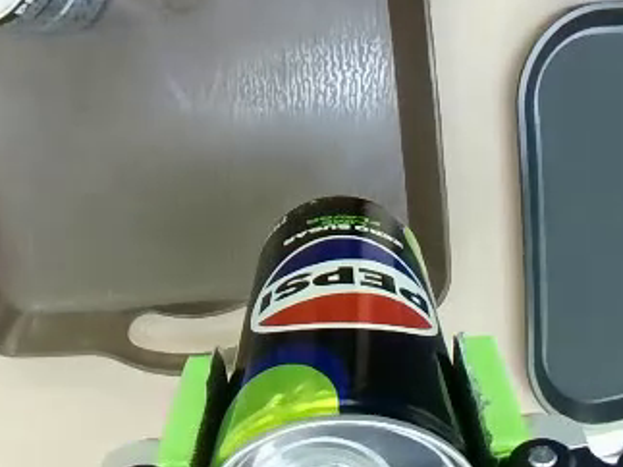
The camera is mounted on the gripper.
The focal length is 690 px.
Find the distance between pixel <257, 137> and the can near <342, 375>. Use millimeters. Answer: 280
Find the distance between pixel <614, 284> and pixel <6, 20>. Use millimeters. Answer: 369
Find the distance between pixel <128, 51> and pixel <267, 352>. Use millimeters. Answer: 287
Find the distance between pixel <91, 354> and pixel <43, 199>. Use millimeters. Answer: 94
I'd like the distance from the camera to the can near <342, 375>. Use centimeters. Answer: 11.3
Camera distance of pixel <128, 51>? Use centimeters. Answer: 36.8
